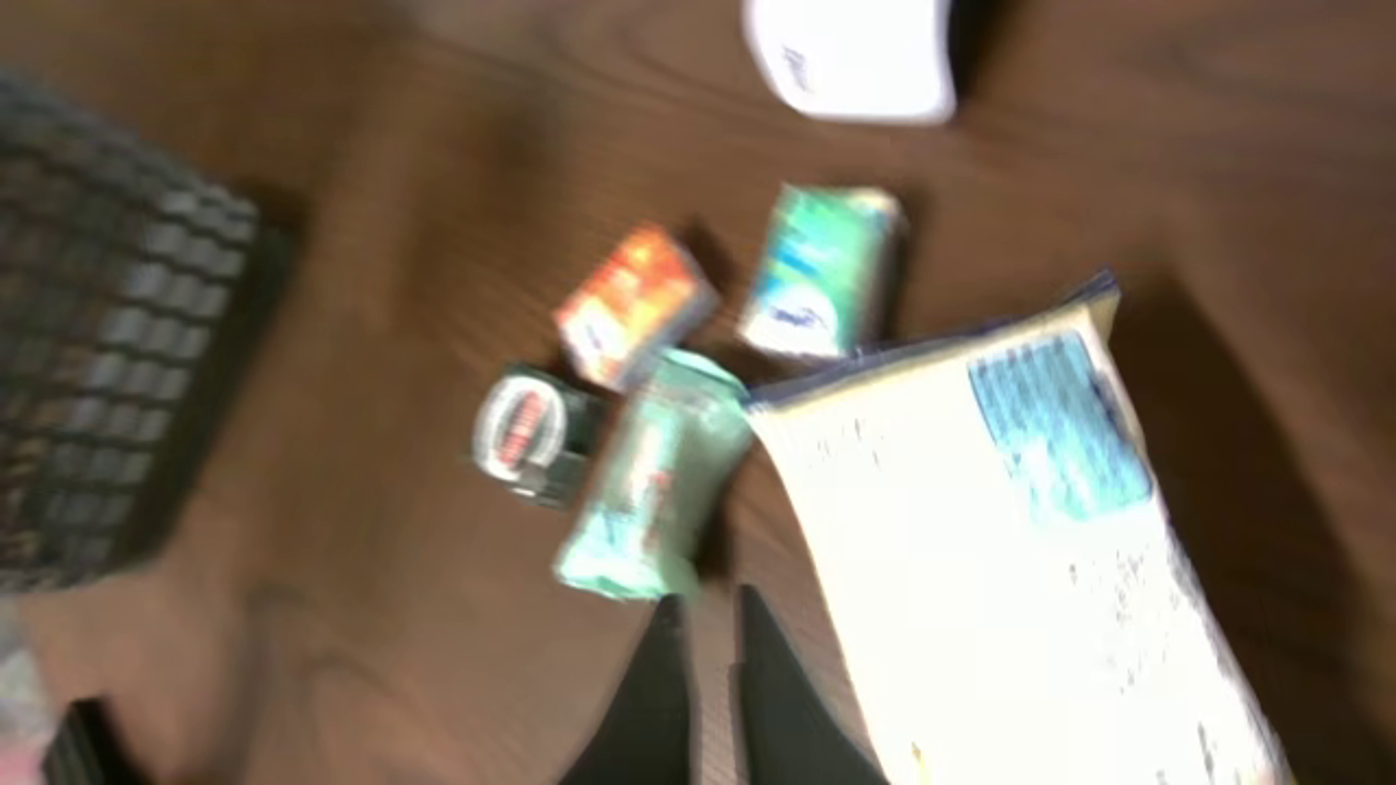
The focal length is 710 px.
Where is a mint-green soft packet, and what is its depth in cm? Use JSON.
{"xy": [686, 432], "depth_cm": 30.0}
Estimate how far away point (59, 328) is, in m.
0.488
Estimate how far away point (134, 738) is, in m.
0.540
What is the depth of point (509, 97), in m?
0.512
